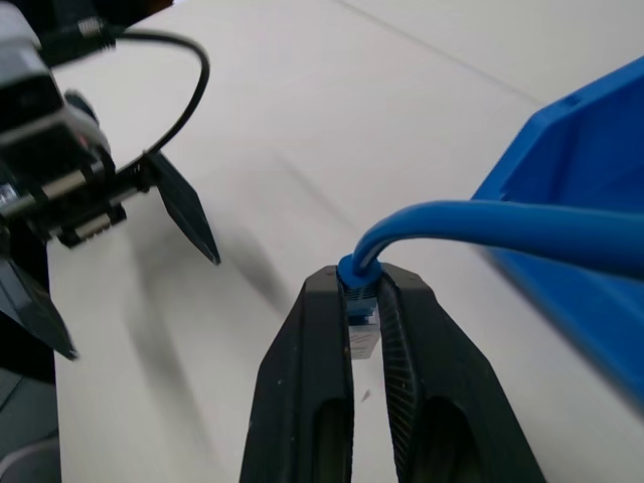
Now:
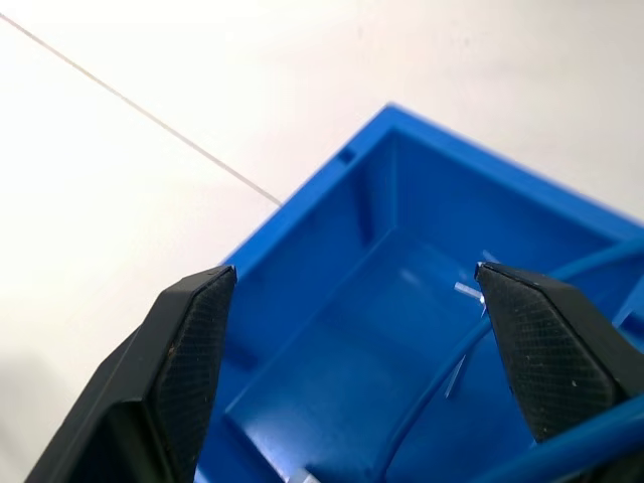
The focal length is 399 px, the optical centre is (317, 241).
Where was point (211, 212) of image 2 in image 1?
[468, 121]
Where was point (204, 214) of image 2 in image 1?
[461, 122]
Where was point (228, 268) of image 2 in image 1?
on the gripper
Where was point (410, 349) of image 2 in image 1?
out of view
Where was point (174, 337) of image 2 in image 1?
on the gripper
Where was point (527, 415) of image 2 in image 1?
on the gripper
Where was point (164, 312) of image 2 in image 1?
on the gripper
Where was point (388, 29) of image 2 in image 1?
out of view
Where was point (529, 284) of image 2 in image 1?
on the gripper
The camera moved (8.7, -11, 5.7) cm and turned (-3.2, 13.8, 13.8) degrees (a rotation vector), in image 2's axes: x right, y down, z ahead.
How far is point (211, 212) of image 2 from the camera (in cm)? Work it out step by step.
Same point in image 1: (468, 121)
Lens distortion: small
With the camera's turn undone = (468, 121) rotated by (3.2, -13.8, -13.8) degrees = (334, 83)
Disparity in y = 83 - 212 = -129 px
Pixels from centre = 83 - 241 = -158 px
Depth = (focal length * move down - pixels from centre * move ahead) / disparity = (399 * (-11) - (-158) * 5.7) / (-129) = (-4389 - (-900.6)) / (-129) = -3488.4 / (-129) = 27.0 cm
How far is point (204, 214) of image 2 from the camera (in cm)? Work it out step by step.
Same point in image 1: (461, 122)
Lens distortion: small
With the camera's turn undone = (461, 122) rotated by (3.2, -13.8, -13.8) degrees = (328, 85)
Disparity in y = 85 - 214 = -129 px
Pixels from centre = 85 - 241 = -156 px
Depth = (focal length * move down - pixels from centre * move ahead) / disparity = (399 * (-11) - (-156) * 5.7) / (-129) = (-4389 - (-889.2)) / (-129) = -3499.8 / (-129) = 27.1 cm
